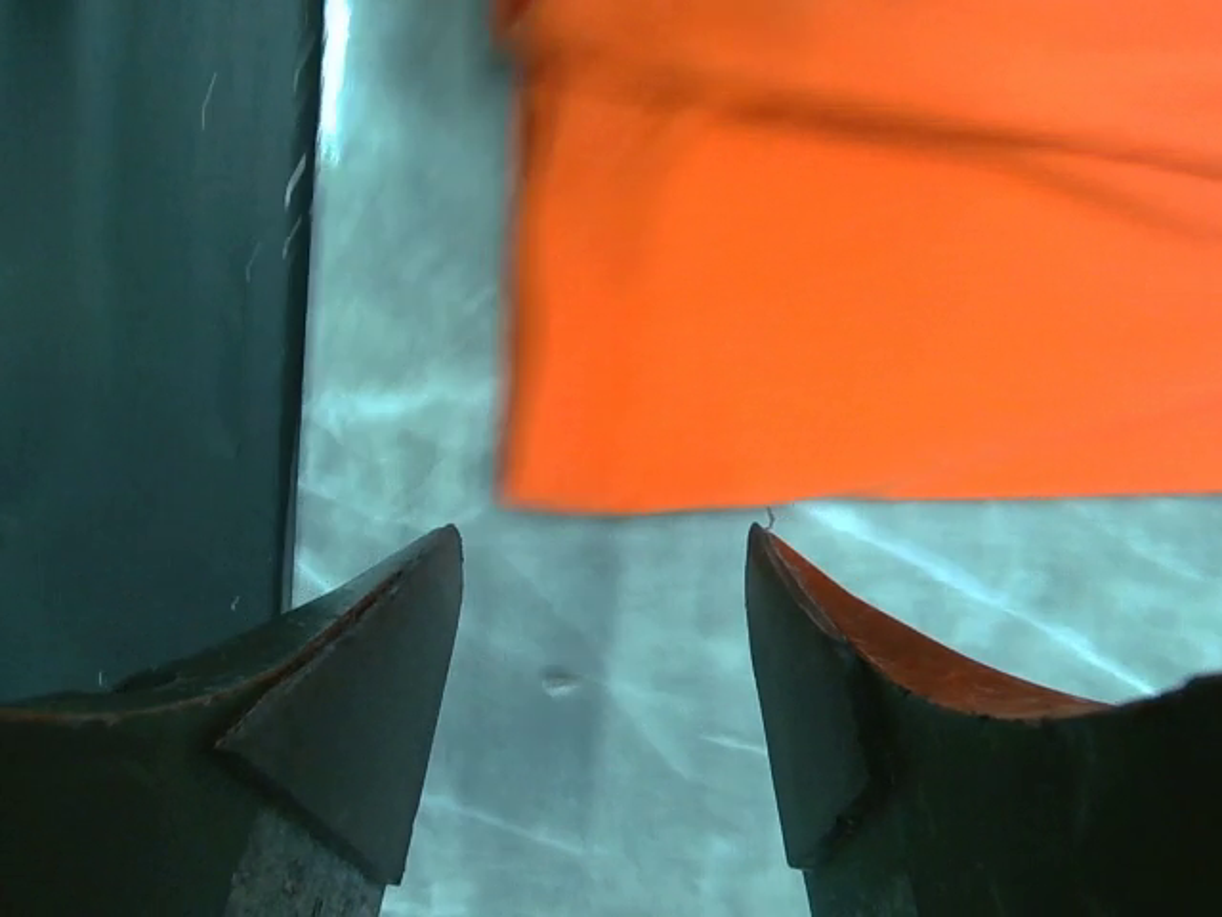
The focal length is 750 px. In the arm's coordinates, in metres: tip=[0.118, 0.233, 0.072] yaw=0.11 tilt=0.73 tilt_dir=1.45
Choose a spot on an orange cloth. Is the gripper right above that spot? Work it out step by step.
Orange cloth: at (888, 249)
Going straight down, the gripper lands at: (567, 491)
Gap right in the picture ≈ 0.091 m
Gap up in the picture ≈ 0.064 m
Picture right, in the arm's axes = (cos(yaw), sin(yaw)) = (cos(0.11), sin(0.11)) = (0.994, 0.110)
Picture up, in the arm's axes = (-sin(yaw), cos(yaw)) = (-0.110, 0.994)
Move = gap right * picture right + gap up * picture up = 0.091 * (0.994, 0.110) + 0.064 * (-0.110, 0.994) = (0.083, 0.074) m
New position = tip + move = (0.118, 0.233) + (0.083, 0.074) = (0.201, 0.307) m
Distance to move = sqrt(0.083^2 + 0.074^2) = 0.111 m
Lined up (within 0.02 m)? 0.111 >= 0.02, so no
